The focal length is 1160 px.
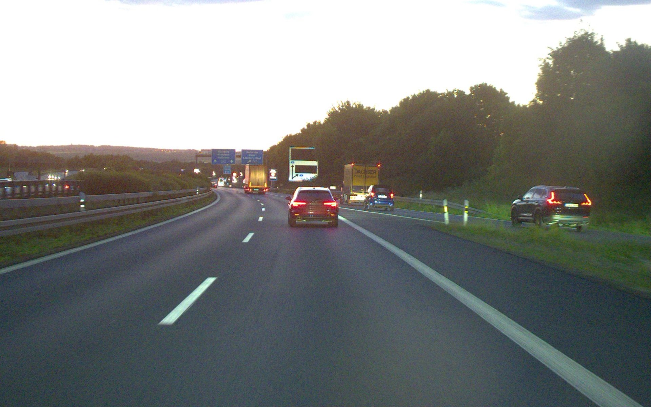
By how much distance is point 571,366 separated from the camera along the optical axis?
9.78 m

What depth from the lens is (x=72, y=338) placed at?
11.4 metres

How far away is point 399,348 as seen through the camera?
35.5 ft

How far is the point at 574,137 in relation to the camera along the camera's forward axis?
222 ft

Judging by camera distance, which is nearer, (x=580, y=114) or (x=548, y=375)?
(x=548, y=375)

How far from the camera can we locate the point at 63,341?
11.2 metres

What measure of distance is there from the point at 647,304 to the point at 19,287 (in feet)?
28.5

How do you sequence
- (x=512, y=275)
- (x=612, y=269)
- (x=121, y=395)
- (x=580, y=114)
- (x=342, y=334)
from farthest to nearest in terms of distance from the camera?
1. (x=580, y=114)
2. (x=612, y=269)
3. (x=512, y=275)
4. (x=342, y=334)
5. (x=121, y=395)

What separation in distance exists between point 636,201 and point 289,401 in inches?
1889

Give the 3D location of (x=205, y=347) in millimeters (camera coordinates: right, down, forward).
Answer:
(-1098, 1371, 10857)

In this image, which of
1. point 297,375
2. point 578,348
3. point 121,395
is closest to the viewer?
point 121,395

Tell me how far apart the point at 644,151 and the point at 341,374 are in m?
49.3

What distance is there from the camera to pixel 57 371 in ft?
30.6

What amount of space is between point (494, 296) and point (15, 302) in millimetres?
6322

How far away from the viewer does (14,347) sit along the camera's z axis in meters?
10.8

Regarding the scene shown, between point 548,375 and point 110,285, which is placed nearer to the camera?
point 548,375

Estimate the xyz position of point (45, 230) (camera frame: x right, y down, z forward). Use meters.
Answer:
(-6.52, 0.74, 27.30)

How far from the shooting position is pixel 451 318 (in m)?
13.2

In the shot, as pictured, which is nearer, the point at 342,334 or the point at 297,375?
the point at 297,375

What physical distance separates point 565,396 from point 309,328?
14.6 feet

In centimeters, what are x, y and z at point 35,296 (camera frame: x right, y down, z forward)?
(-386, 129, 1556)

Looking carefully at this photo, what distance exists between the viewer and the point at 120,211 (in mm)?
37099

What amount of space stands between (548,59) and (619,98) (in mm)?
11288
